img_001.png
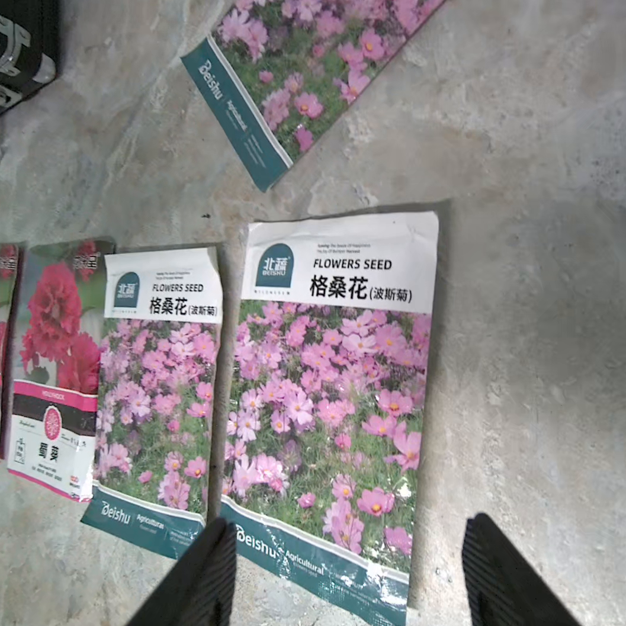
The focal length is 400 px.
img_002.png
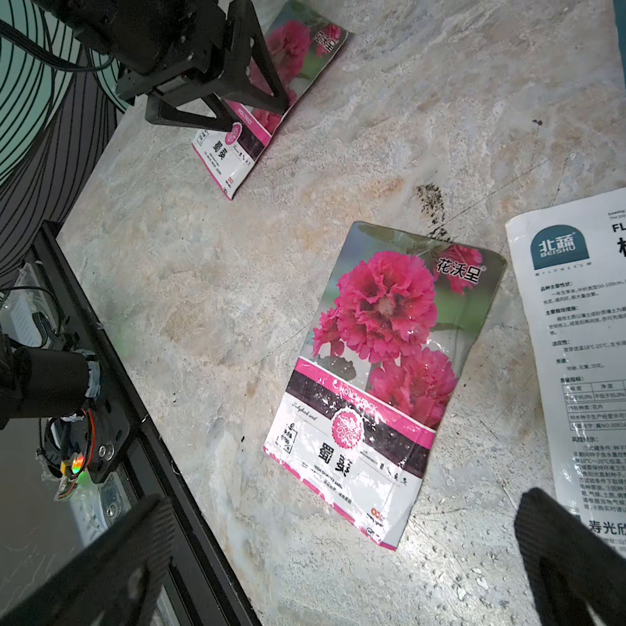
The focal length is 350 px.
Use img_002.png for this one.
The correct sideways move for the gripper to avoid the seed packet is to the left.
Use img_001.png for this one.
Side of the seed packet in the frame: left.
